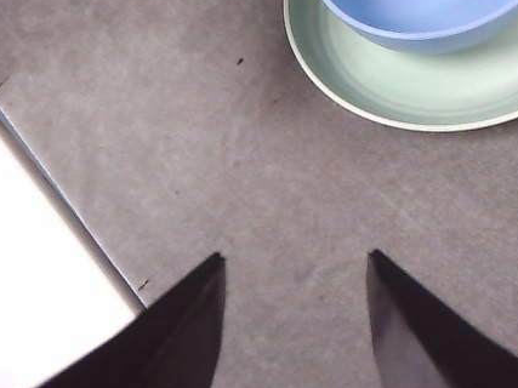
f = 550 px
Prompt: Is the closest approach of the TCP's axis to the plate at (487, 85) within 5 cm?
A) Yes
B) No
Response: B)

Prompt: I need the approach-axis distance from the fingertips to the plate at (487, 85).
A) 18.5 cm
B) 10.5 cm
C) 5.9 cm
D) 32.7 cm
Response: A)

